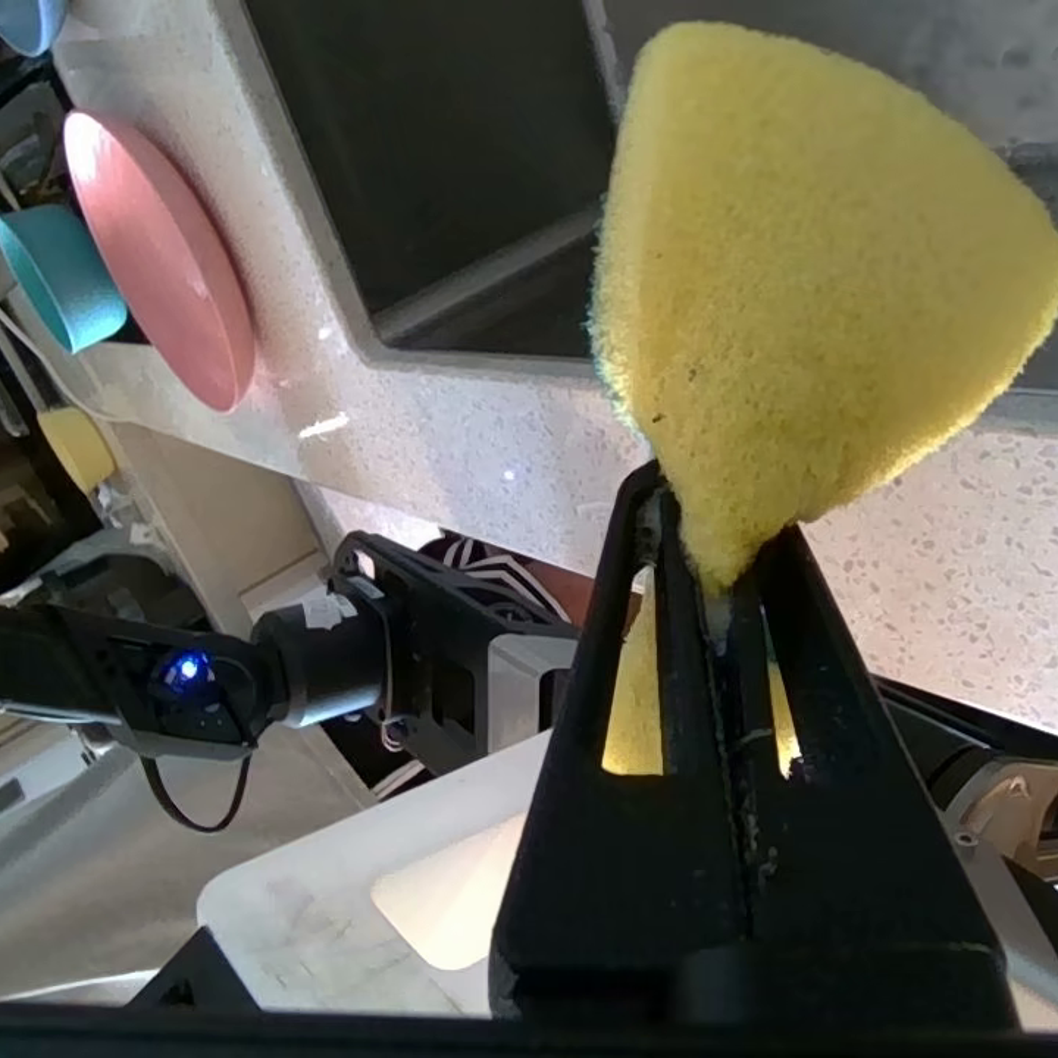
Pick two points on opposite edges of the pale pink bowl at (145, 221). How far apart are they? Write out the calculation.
Actual size ≈ 19.5 cm
Opposite edges: (85, 114), (243, 394)
Apparent size = √((243 − 85)² + (394 − 114)²) = 322 px
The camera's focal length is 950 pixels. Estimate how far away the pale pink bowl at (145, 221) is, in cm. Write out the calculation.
Distance = focal length × actual size ÷ apparent size = 950 × 19.5 ÷ 322 = 57.5 cm
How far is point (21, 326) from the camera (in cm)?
123.3
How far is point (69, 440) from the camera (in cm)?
138.9
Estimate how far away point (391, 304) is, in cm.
53.5
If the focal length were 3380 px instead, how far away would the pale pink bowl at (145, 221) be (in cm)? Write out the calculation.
Distance = focal length × actual size ÷ apparent size = 3380 × 19.5 ÷ 322 = 204.7 cm
